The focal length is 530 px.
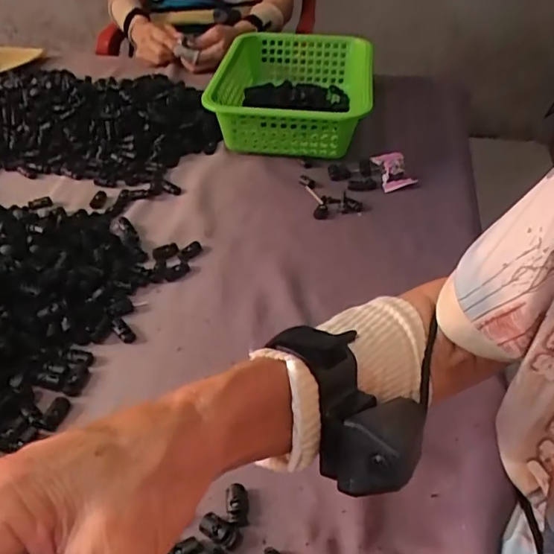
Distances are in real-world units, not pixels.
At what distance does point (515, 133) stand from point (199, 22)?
114.2cm

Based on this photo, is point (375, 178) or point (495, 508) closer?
point (495, 508)

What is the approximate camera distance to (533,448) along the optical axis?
13.28 inches

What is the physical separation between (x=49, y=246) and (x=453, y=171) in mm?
494

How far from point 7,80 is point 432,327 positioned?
0.746 m

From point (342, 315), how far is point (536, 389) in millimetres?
119

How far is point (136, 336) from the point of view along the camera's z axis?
496 mm

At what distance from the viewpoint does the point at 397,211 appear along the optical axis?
2.125 ft

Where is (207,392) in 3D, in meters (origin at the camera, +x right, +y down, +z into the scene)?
(-0.028, 0.047, 0.215)

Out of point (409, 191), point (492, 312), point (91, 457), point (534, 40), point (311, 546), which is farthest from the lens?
point (534, 40)

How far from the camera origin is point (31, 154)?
712 millimetres

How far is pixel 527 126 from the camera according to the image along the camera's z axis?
1.714 m

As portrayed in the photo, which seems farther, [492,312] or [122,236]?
[122,236]

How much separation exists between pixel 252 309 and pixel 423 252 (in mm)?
210

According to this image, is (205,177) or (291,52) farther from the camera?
(291,52)

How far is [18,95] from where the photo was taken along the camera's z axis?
2.469 ft

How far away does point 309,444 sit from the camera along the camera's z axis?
0.251 metres

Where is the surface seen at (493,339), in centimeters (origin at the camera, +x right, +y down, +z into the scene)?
(12.4, 3.6, 30.5)

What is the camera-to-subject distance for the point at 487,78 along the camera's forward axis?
155.9cm

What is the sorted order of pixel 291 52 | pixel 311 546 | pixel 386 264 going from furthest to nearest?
pixel 291 52 → pixel 386 264 → pixel 311 546

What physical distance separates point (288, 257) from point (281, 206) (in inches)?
3.67

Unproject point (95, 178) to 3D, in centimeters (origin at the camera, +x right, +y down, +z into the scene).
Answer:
(-23.5, -12.8, 68.9)

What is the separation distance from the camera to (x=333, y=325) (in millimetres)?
306
